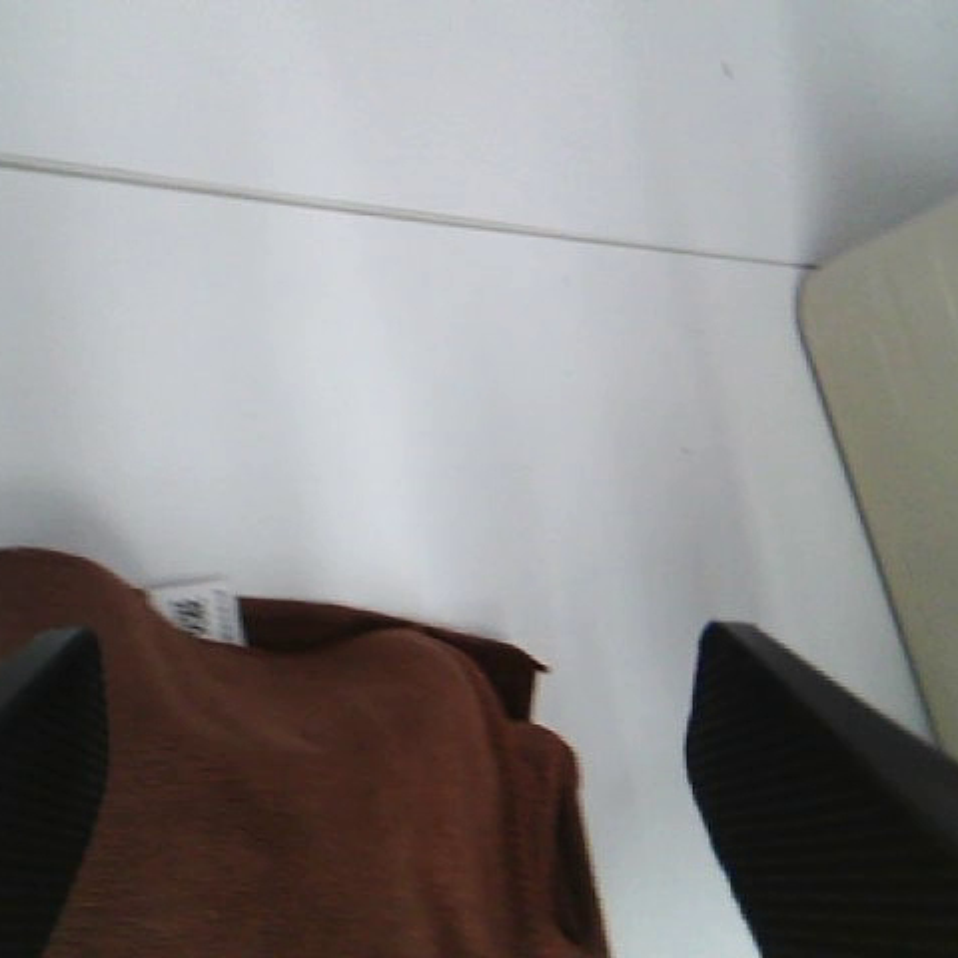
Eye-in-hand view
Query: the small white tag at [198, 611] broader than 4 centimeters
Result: no
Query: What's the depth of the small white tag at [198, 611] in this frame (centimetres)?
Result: 26.8 centimeters
